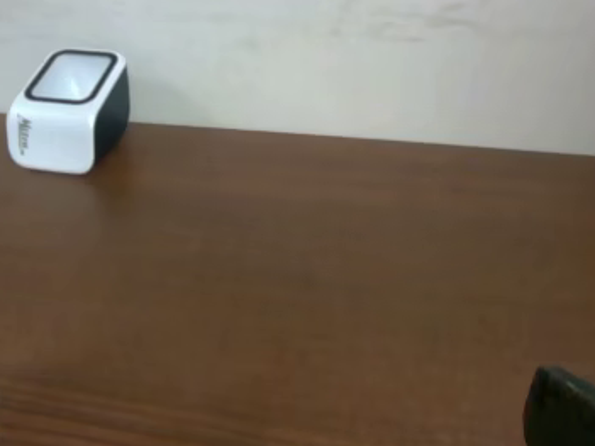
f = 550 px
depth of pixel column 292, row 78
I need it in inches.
I'd estimate 23.6 in.
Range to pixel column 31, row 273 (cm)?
Depth: 38.9 cm.
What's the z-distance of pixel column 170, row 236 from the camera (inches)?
Close to 17.4 in.
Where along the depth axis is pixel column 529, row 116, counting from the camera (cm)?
Looks like 60.9 cm.
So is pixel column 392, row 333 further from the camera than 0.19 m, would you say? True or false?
True
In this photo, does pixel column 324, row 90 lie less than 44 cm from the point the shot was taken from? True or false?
False
